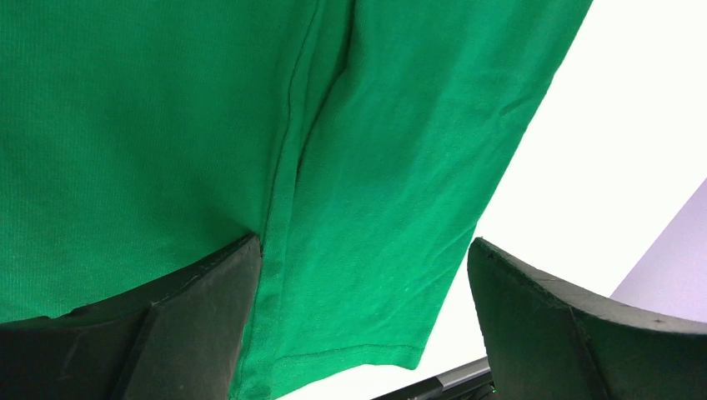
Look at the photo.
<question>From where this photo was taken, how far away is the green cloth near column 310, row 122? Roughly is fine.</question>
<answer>13 centimeters</answer>
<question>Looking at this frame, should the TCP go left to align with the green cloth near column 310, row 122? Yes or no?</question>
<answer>yes</answer>
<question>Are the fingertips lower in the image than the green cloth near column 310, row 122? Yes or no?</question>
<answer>yes</answer>
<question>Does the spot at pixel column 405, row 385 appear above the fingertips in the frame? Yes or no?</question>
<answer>no</answer>
